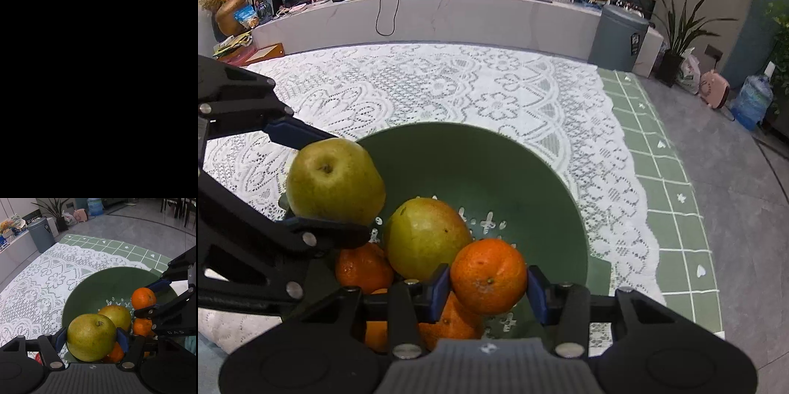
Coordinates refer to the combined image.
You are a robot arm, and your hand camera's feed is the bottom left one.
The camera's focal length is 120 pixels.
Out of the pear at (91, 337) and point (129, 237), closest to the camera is the pear at (91, 337).
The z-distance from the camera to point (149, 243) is 1.139m.
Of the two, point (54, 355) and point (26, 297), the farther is point (26, 297).
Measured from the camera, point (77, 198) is 1.737m away.
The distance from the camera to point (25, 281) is 0.384m.
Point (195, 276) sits 0.104m from the camera.
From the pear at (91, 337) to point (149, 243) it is 1.310m.
